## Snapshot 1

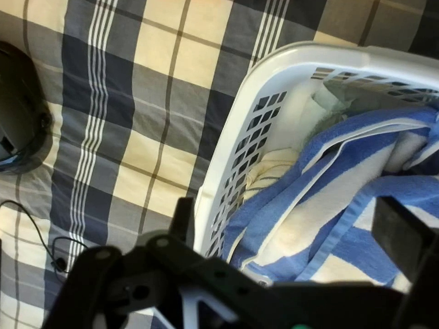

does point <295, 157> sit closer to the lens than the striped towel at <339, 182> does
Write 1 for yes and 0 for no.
0
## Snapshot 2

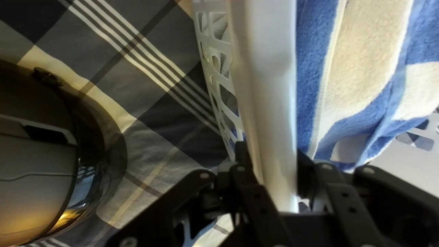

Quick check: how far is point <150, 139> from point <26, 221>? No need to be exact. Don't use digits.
One hundred sixty-six millimetres
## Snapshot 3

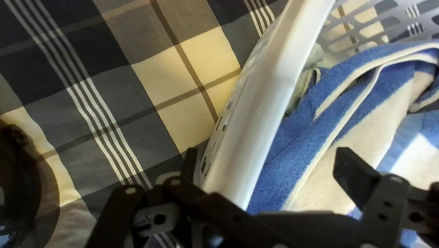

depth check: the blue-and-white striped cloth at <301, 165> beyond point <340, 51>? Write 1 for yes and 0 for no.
0
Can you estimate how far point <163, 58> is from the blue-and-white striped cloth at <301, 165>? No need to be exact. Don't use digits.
Two hundred fifty-nine millimetres
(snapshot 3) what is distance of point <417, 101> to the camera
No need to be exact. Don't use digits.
Three hundred forty-two millimetres
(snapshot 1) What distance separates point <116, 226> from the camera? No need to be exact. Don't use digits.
Seven hundred ninety-six millimetres
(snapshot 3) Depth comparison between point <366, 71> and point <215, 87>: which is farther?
Point <215, 87>
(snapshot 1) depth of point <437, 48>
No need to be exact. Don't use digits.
Five hundred sixty-nine millimetres
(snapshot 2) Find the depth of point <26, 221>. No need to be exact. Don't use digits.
Two hundred fifty-three millimetres
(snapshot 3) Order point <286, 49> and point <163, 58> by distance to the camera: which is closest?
Point <286, 49>
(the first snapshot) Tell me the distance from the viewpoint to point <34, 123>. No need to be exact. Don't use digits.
Six hundred ninety-six millimetres
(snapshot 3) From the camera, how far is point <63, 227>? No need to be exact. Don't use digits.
Three hundred fifty-three millimetres
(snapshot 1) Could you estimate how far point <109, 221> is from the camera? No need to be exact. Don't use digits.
Seven hundred ninety-three millimetres
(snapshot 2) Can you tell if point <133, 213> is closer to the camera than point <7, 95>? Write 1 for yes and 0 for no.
0
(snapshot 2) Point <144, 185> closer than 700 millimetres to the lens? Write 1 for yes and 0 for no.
1
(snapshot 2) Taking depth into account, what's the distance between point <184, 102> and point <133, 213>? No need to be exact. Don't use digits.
One hundred ninety millimetres
